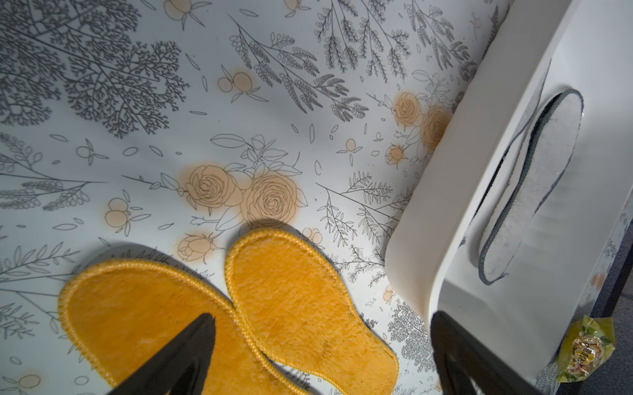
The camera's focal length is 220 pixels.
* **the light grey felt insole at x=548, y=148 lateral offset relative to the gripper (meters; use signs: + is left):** -0.273
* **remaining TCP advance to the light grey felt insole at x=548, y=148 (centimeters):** 19.7
